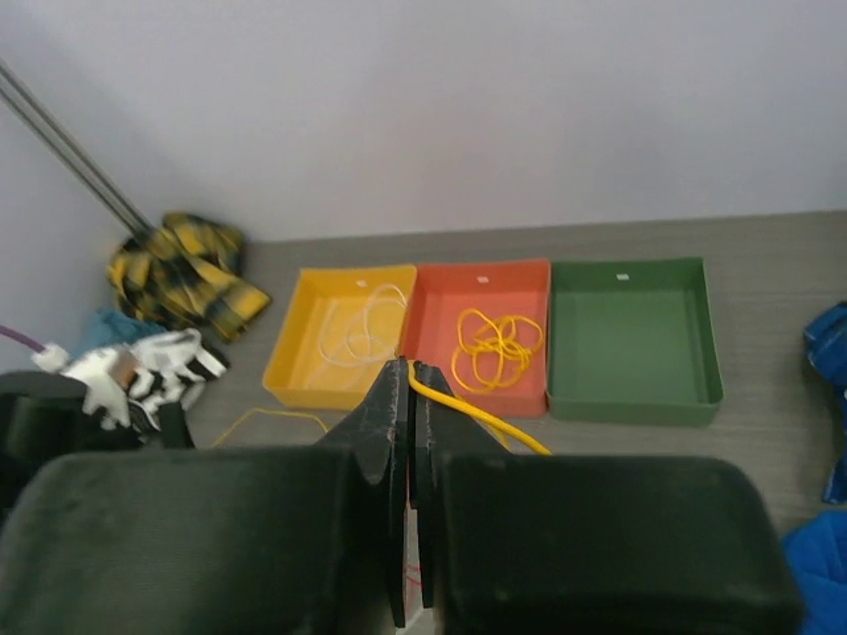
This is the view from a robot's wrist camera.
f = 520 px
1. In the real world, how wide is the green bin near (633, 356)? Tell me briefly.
Around 19.0 centimeters across.
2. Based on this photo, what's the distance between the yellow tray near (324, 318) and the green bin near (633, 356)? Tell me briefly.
Roughly 44.5 centimeters in a straight line.
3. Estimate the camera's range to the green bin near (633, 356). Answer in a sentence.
It's about 64.3 centimeters away.
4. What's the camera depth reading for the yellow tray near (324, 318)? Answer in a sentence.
It's 80.1 centimeters away.
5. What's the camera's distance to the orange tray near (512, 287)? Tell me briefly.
Somewhere near 73.2 centimeters.
